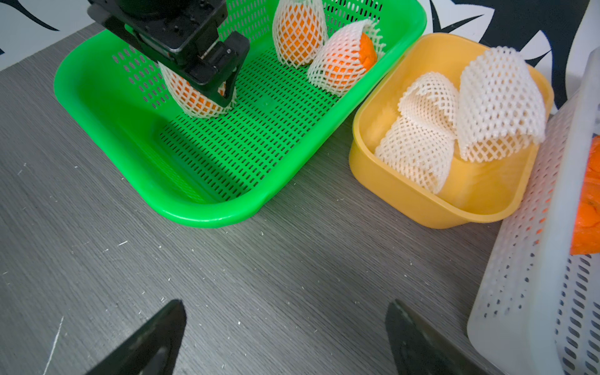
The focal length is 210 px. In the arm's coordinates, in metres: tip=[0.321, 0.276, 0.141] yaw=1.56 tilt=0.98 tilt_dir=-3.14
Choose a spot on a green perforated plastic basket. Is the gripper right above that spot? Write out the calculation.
Green perforated plastic basket: pixel (205, 169)
Spot straight below the gripper: (291, 313)
Gap right in the picture ≈ -0.111 m
Gap up in the picture ≈ 0.149 m
Picture right, in the arm's axes = (cos(yaw), sin(yaw)) = (cos(1.56), sin(1.56)) = (0.011, 1.000)
Picture up, in the arm's axes = (-sin(yaw), cos(yaw)) = (-1.000, 0.011)
Move = gap right × picture right + gap up × picture up = -0.111 × (0.011, 1.000) + 0.149 × (-1.000, 0.011) = (-0.150, -0.109) m
New position = tip + move = (0.321, 0.276) + (-0.150, -0.109) = (0.171, 0.167) m
Length of the move = √((-0.150)² + (-0.109)²) = 0.185 m
Lined up (within 0.02 m)? 0.185 ≥ 0.02, so no
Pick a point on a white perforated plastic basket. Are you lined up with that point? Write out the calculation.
White perforated plastic basket: pixel (534, 318)
Spot straight below the gripper: (291, 313)
Gap right in the picture ≈ 0.132 m
Gap up in the picture ≈ -0.002 m
Picture right, in the arm's axes = (cos(yaw), sin(yaw)) = (cos(1.56), sin(1.56)) = (0.011, 1.000)
Picture up, in the arm's axes = (-sin(yaw), cos(yaw)) = (-1.000, 0.011)
Move = gap right × picture right + gap up × picture up = 0.132 × (0.011, 1.000) + (-0.002) × (-1.000, 0.011) = (0.003, 0.132) m
New position = tip + move = (0.321, 0.276) + (0.003, 0.132) = (0.324, 0.408) m
Length of the move = √(0.003² + 0.132²) = 0.132 m
Lined up (within 0.02 m)? 0.132 ≥ 0.02, so no
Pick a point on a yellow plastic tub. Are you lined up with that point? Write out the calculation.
Yellow plastic tub: pixel (480, 196)
Spot straight below the gripper: (291, 313)
Gap right in the picture ≈ 0.207 m
Gap up in the picture ≈ 0.108 m
Picture right, in the arm's axes = (cos(yaw), sin(yaw)) = (cos(1.56), sin(1.56)) = (0.011, 1.000)
Picture up, in the arm's axes = (-sin(yaw), cos(yaw)) = (-1.000, 0.011)
Move = gap right × picture right + gap up × picture up = 0.207 × (0.011, 1.000) + 0.108 × (-1.000, 0.011) = (-0.106, 0.208) m
New position = tip + move = (0.321, 0.276) + (-0.106, 0.208) = (0.215, 0.484) m
Length of the move = √((-0.106)² + 0.208²) = 0.233 m
Lined up (within 0.02 m)? 0.233 ≥ 0.02, so no
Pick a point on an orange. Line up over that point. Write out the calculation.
Orange: pixel (301, 38)
Spot straight below the gripper: (291, 313)
Gap right in the picture ≈ 0.013 m
Gap up in the picture ≈ 0.323 m
Picture right, in the arm's axes = (cos(yaw), sin(yaw)) = (cos(1.56), sin(1.56)) = (0.011, 1.000)
Picture up, in the arm's axes = (-sin(yaw), cos(yaw)) = (-1.000, 0.011)
Move = gap right × picture right + gap up × picture up = 0.013 × (0.011, 1.000) + 0.323 × (-1.000, 0.011) = (-0.323, 0.017) m
New position = tip + move = (0.321, 0.276) + (-0.323, 0.017) = (-0.002, 0.293) m
Length of the move = √((-0.323)² + 0.017²) = 0.323 m
Already lined up (within 0.02 m)? 0.323 ≥ 0.02, so no
